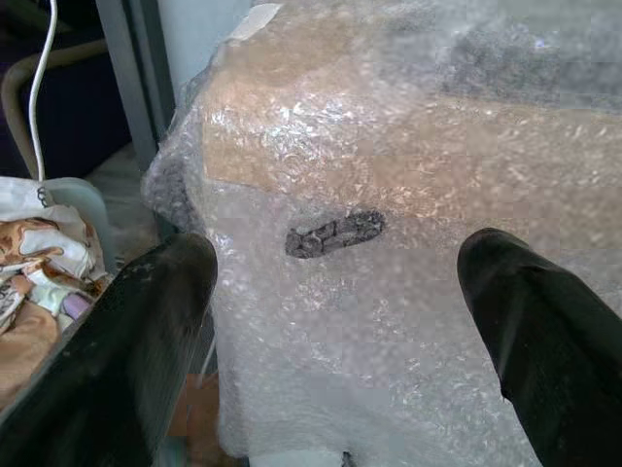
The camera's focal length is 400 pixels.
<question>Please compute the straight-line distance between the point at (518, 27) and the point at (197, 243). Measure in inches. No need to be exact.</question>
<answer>About 7 inches</answer>
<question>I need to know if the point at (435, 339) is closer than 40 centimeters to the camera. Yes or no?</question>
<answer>Yes</answer>
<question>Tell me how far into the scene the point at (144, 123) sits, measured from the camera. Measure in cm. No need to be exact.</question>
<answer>About 78 centimeters</answer>
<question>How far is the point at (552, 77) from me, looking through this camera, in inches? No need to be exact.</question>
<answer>About 7 inches</answer>
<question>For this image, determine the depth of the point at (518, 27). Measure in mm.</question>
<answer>About 181 millimeters</answer>
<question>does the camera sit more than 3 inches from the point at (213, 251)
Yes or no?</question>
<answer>Yes</answer>
